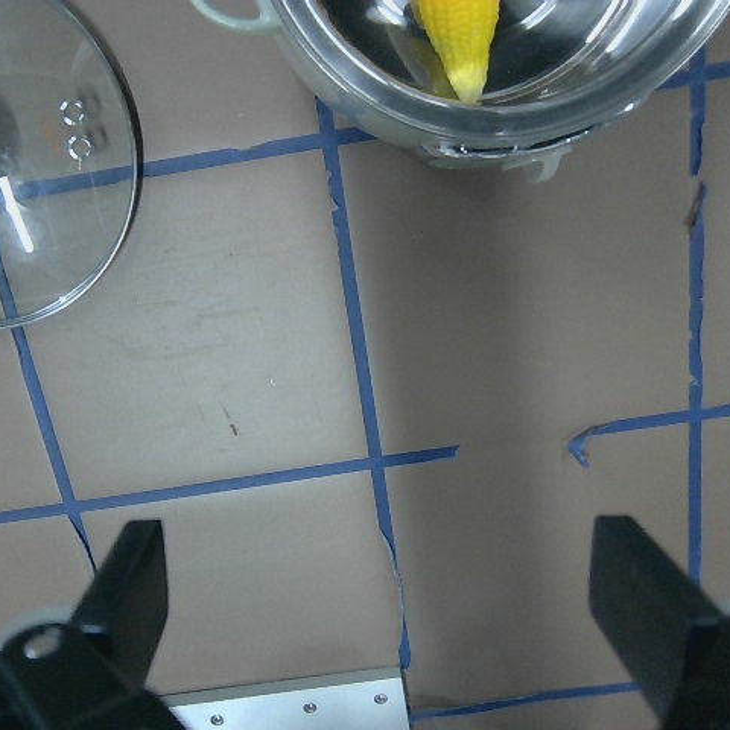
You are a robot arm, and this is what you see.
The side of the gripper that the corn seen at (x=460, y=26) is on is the right.
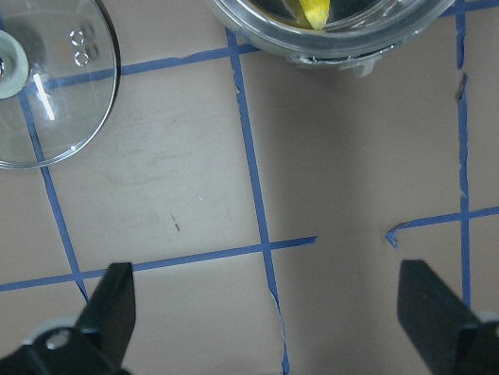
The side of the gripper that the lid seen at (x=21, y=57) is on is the left.
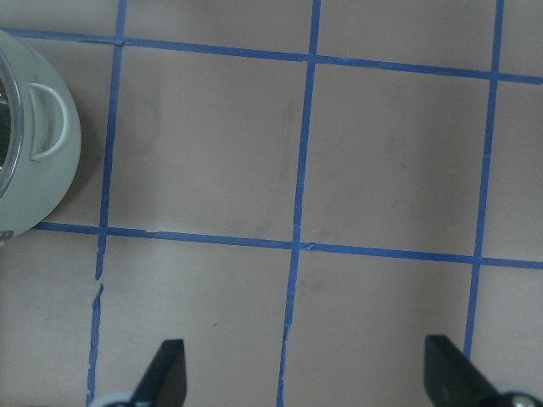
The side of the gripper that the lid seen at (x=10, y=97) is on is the left.
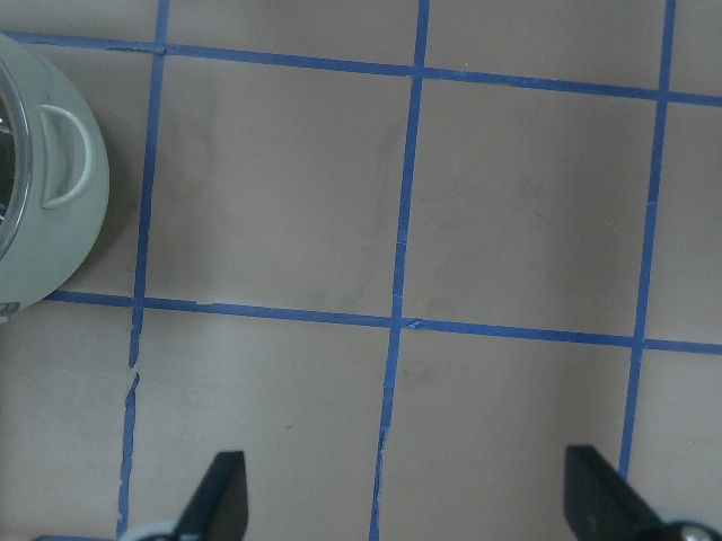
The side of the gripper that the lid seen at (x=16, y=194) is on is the left.
